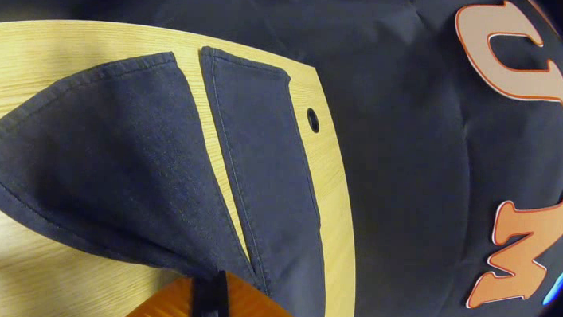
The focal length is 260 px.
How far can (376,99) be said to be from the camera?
0.66m

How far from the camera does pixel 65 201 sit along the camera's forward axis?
0.12 metres

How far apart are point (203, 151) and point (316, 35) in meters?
0.61

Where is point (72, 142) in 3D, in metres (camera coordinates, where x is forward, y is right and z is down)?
(0.133, -0.143, -0.014)

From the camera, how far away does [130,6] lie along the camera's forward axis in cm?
50.5

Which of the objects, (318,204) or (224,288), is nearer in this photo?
(224,288)

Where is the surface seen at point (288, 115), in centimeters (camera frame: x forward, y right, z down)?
(47.6, 1.6, -9.0)

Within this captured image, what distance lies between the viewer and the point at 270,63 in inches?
18.28

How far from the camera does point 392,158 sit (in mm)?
669

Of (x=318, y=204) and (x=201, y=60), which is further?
(x=318, y=204)

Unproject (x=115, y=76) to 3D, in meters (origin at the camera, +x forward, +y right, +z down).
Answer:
(0.172, -0.135, -0.082)

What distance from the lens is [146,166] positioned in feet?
0.61

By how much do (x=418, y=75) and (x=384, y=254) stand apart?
0.59 meters

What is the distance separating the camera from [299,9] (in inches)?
24.80

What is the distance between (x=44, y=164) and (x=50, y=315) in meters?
0.13

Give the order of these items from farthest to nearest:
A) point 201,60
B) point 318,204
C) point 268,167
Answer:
point 318,204 > point 268,167 > point 201,60

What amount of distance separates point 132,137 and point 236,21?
66.5 centimetres

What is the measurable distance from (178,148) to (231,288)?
0.16m

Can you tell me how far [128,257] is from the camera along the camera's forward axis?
0.15 m

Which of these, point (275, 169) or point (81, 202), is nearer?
point (81, 202)

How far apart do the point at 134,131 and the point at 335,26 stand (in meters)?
0.67

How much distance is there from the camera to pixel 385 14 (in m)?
0.55

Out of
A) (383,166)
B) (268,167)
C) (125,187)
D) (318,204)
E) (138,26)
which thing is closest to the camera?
(125,187)
